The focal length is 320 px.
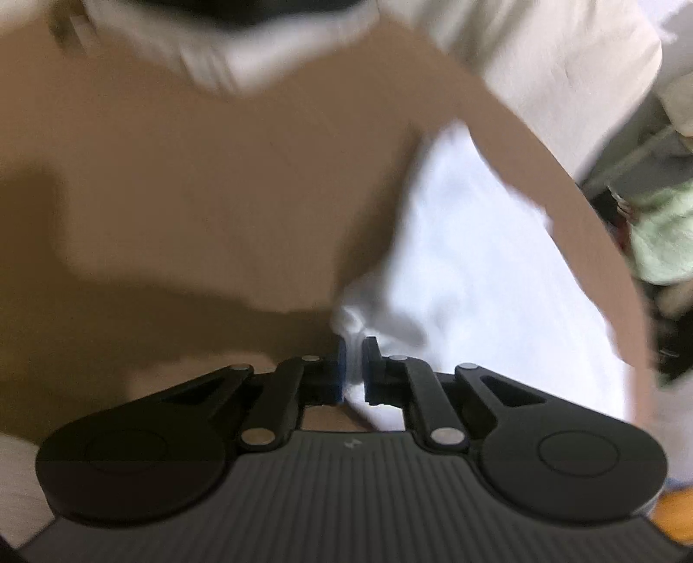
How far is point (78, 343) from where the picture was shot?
0.401ft

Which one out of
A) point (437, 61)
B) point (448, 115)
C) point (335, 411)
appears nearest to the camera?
point (335, 411)

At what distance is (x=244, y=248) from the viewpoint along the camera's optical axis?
0.193 metres

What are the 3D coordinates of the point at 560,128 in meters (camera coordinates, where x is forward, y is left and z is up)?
(0.682, -0.577, 0.398)

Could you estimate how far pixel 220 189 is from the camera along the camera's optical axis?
0.202 m

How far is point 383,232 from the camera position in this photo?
0.816 ft

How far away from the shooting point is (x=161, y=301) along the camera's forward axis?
155mm

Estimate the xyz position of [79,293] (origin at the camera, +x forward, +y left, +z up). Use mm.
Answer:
(132, 148, -10)

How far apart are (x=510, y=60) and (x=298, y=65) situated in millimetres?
613

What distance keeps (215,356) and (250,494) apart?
0.123 metres

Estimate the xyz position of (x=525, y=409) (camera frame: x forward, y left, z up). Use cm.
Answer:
(6.4, -4.2, -3.2)

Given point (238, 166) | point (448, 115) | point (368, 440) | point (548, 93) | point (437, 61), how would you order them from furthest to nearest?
point (548, 93), point (437, 61), point (448, 115), point (238, 166), point (368, 440)

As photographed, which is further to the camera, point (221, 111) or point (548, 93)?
point (548, 93)

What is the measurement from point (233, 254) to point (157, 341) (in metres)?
0.070

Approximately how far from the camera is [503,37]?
569 millimetres

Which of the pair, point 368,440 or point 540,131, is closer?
point 368,440

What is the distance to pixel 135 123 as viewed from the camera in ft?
0.620

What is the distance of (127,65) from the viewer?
205 millimetres

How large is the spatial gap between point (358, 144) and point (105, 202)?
0.219 metres

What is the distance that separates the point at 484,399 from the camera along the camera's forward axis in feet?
0.241

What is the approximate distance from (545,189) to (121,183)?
576 millimetres

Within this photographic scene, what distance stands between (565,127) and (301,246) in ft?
2.837

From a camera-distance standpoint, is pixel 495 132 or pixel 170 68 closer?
pixel 170 68
